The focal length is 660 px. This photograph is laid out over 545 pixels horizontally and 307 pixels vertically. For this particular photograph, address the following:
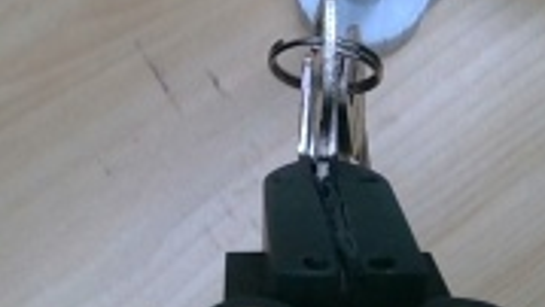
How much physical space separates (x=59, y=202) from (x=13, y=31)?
0.086 metres

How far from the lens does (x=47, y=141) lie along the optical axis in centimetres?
30.2

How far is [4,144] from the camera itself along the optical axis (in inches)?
11.94

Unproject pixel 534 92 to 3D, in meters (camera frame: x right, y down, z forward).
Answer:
(0.113, -0.026, 0.291)

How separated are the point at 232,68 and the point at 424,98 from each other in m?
0.087

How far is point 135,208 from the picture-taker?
0.293 meters

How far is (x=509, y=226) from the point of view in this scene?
281mm

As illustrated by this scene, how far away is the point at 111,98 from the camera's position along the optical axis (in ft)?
0.998

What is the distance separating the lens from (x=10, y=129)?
305 mm

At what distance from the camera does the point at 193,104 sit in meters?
0.301

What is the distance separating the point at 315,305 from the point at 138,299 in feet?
0.723

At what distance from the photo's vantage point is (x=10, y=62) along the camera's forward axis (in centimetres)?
31.1

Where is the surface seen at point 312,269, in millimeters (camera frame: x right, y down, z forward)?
(5, 14, 82)

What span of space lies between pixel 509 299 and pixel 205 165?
14.1 centimetres

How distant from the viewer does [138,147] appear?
29.9 cm

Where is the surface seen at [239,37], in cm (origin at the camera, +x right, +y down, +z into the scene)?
(-1.6, -5.3, 30.6)
